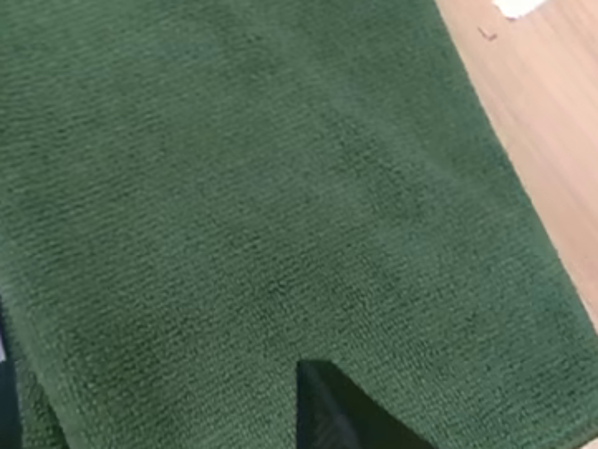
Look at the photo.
please estimate depth for pixel (35, 80)
I need it in centimetres. Number only. -> 17.3
please estimate depth for pixel (593, 12)
I need it in centimetres. Number only. -> 26.7
please estimate depth for pixel (327, 75)
I need it in centimetres. Number only. -> 21.0
please estimate depth for pixel (484, 242)
I need it in centimetres. Number only. -> 22.0
please estimate depth for pixel (527, 179)
I need it in centimetres. Number only. -> 23.7
